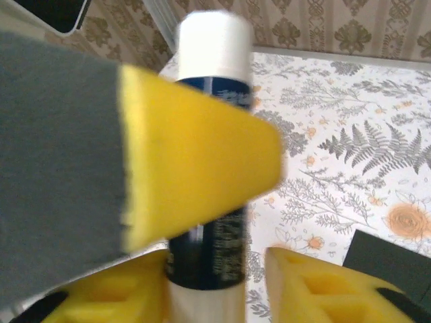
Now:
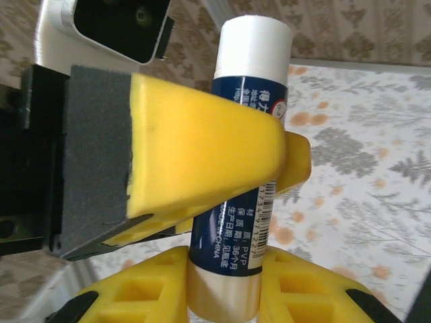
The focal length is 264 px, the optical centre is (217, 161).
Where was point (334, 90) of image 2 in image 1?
[266, 74]
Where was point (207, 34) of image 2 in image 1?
[135, 13]
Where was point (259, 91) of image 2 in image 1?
moved
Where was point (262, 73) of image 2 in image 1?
moved
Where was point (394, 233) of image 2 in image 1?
[324, 206]
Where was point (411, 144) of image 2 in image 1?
[334, 123]
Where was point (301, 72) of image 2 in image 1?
hidden
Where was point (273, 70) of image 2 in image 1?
moved
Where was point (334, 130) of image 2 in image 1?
[267, 113]
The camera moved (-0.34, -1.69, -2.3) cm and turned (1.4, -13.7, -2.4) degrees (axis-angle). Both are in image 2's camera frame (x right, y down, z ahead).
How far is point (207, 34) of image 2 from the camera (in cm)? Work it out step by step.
Match in image 1: (135, 13)
Lens distortion: small
Without the rotation = (135, 13) rotated by (-1.4, 13.7, 2.4) degrees = (207, 25)
Disparity in y = 25 - 34 = -9 px, too small to triangulate
Estimated depth ≈ 75.4 cm
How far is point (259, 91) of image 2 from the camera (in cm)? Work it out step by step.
Match in image 1: it moved, so can't triangulate
Estimated depth ≈ 7.4 cm
